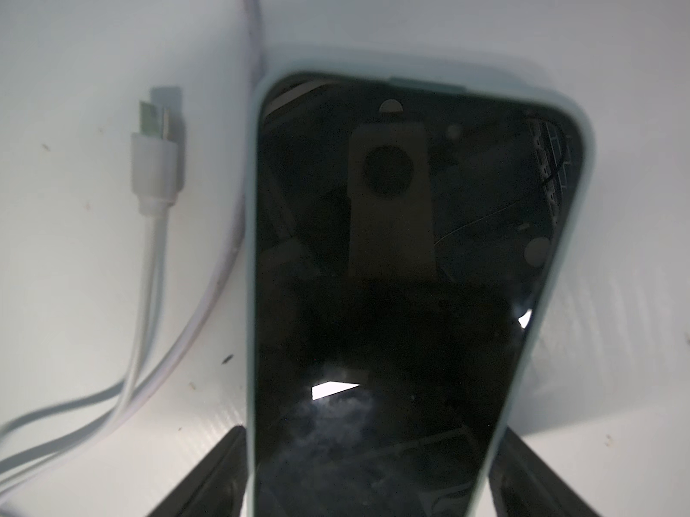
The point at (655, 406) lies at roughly 85 mm from the camera.
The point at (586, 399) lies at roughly 87 mm from the camera.
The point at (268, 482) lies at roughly 84 mm from the camera.
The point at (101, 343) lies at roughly 98 mm from the camera.
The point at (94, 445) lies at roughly 111 mm from the camera.
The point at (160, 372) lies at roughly 99 mm from the camera.
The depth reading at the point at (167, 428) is 107 mm.
